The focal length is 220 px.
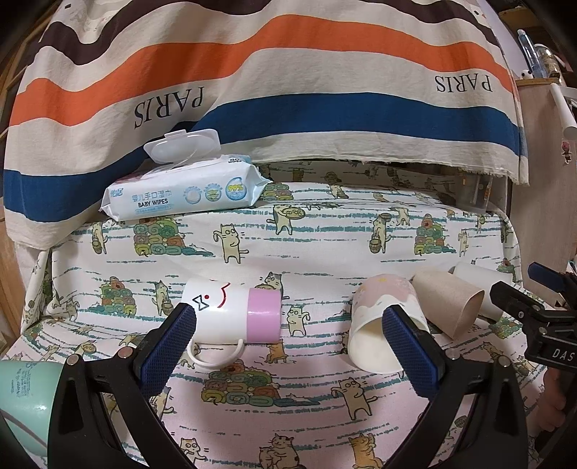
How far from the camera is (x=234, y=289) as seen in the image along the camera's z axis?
23.2cm

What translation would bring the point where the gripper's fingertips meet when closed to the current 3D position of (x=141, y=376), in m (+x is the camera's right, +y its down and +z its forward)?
(-0.051, 0.013, -0.076)

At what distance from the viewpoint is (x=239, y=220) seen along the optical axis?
25.8 centimetres

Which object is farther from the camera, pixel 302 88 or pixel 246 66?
pixel 302 88

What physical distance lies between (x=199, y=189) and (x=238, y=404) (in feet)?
0.738

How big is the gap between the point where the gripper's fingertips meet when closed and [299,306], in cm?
17.7

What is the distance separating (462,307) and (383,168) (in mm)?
332

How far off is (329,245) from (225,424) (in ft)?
0.765

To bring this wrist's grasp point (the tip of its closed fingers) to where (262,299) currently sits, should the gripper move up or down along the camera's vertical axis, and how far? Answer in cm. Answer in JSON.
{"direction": "down", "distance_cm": 2.8}

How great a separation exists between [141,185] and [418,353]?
28.6 centimetres

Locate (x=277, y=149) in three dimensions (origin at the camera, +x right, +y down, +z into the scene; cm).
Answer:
(-1.6, -14.3, 32.9)

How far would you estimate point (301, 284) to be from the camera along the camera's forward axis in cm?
29.1

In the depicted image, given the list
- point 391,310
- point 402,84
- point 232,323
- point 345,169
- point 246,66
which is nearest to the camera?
point 391,310

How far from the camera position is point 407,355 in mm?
76

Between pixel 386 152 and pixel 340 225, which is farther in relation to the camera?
pixel 386 152

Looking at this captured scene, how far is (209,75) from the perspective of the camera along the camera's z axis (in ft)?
0.811

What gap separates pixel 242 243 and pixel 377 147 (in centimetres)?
24.5

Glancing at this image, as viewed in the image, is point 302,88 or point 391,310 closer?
point 391,310

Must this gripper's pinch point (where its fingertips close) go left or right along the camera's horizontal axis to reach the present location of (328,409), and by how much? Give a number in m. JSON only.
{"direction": "right", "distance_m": 0.038}

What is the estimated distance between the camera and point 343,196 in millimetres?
349

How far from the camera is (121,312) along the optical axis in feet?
0.858

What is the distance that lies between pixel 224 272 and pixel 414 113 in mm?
383

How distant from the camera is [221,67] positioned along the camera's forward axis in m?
0.250

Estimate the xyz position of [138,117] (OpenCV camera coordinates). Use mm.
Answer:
(-182, -151, 195)

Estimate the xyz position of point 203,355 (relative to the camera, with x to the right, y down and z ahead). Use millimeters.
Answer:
(-94, 129, 215)

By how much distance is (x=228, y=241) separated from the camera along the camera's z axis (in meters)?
0.261

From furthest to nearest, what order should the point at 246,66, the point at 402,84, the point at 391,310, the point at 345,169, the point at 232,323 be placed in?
the point at 345,169, the point at 402,84, the point at 246,66, the point at 232,323, the point at 391,310
